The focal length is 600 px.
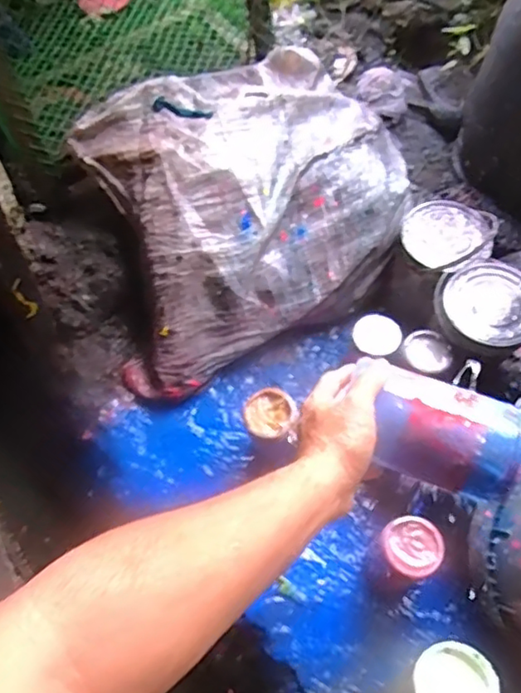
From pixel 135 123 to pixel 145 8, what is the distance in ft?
1.931

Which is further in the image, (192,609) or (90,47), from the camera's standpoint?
(90,47)

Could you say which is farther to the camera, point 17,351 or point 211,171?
point 17,351

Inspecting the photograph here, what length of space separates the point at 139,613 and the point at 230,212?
3.070 ft

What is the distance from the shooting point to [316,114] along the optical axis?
4.290 ft

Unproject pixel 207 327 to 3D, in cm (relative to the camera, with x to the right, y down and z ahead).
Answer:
(-10.6, -4.0, 120.6)

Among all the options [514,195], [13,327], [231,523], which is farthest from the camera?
[13,327]

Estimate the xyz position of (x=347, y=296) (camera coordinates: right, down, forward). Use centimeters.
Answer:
(18.3, -10.7, 126.9)

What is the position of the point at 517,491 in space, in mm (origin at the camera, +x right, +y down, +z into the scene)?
(397, 224, 935)

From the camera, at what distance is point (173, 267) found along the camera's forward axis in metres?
1.173

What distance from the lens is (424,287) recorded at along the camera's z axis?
4.027ft

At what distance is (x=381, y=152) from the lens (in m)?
1.234

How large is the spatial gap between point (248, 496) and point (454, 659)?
0.688 metres

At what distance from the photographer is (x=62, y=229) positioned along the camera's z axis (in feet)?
4.394

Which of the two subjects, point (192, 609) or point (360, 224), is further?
point (360, 224)

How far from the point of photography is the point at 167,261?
3.842 ft

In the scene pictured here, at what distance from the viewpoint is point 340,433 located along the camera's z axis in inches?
19.56

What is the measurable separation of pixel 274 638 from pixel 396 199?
0.847m

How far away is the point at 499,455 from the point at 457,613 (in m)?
0.635

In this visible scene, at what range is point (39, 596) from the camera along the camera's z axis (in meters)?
0.329

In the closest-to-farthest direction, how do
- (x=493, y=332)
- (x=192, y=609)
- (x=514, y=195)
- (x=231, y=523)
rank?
(x=192, y=609) → (x=231, y=523) → (x=493, y=332) → (x=514, y=195)

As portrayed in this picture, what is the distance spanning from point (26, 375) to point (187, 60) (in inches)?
35.82

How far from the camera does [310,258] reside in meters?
1.196
